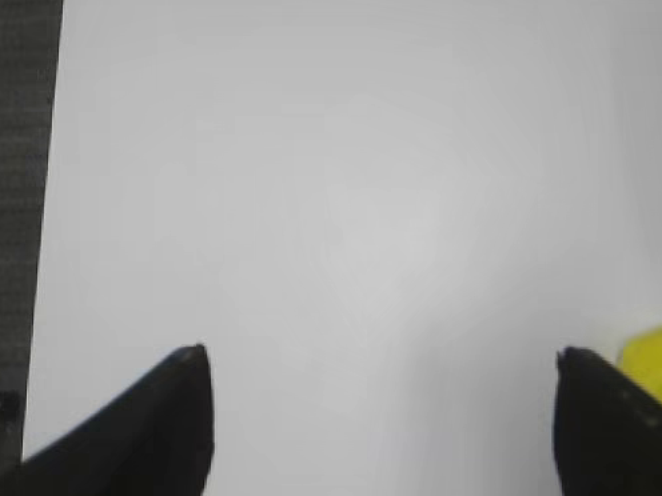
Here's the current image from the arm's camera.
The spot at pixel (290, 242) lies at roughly 45.1 cm from the camera.
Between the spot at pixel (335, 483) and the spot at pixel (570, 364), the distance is 33.8 cm.
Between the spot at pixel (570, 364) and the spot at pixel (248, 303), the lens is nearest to the spot at pixel (570, 364).
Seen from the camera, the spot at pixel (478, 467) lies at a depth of 40.4 cm.
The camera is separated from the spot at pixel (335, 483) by 42.0 cm.
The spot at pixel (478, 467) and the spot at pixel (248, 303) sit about 18.1 cm from each other.
